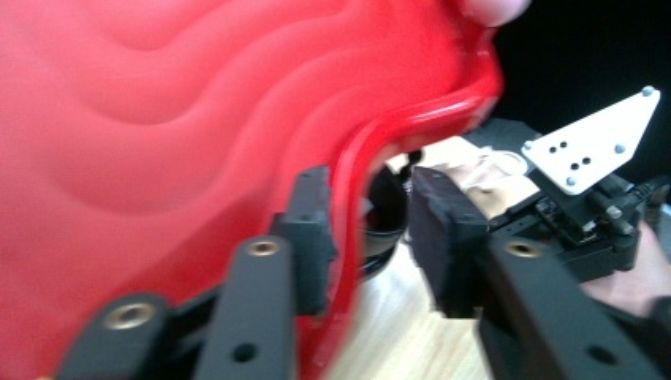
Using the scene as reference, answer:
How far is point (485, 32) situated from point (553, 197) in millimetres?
112

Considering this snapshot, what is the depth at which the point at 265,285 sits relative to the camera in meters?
0.06

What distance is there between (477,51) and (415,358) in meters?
0.34

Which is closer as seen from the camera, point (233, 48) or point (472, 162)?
point (233, 48)

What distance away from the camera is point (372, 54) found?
0.18 meters

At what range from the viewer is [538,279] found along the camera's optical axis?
0.06m

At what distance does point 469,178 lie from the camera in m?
0.50

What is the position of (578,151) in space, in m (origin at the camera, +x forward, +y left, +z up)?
(0.212, -0.152, 0.024)

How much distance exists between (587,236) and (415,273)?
256mm

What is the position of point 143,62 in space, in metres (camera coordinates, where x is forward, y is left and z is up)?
(0.123, 0.069, 0.046)

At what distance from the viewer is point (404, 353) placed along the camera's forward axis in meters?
0.40

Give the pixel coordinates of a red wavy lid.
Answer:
(160, 159)

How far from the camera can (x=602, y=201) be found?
199 millimetres

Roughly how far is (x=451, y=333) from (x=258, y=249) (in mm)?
414

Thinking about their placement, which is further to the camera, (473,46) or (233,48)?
(473,46)

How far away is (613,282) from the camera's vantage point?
24.0cm

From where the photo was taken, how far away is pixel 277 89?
0.494 feet

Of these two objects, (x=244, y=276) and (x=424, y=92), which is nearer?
(x=244, y=276)
